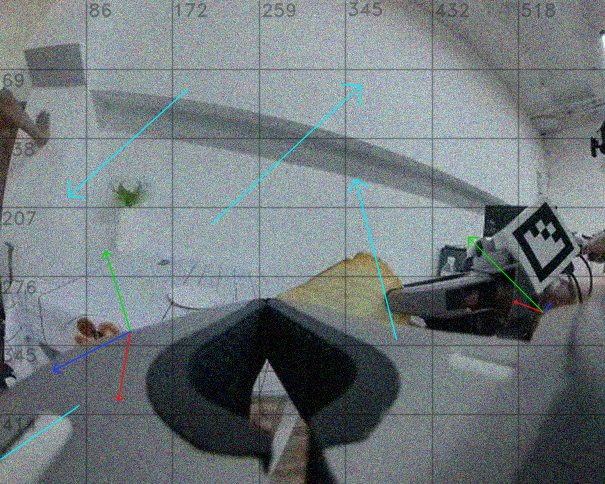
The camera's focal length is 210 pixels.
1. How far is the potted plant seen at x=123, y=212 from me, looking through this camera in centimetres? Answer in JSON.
{"estimate_cm": 69.5}
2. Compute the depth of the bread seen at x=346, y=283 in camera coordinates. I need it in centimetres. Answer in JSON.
{"estimate_cm": 22.8}
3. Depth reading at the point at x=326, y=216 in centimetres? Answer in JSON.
{"estimate_cm": 109.1}
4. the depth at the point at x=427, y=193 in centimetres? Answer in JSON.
{"estimate_cm": 132.3}
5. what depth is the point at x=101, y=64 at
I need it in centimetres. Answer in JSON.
{"estimate_cm": 44.6}
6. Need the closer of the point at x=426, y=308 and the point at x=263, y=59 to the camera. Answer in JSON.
{"estimate": "point at x=426, y=308"}
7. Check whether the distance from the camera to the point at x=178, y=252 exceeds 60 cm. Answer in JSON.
{"estimate": true}
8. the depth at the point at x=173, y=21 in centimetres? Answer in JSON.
{"estimate_cm": 51.7}
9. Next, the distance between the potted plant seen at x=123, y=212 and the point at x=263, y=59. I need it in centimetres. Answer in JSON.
{"estimate_cm": 96.3}
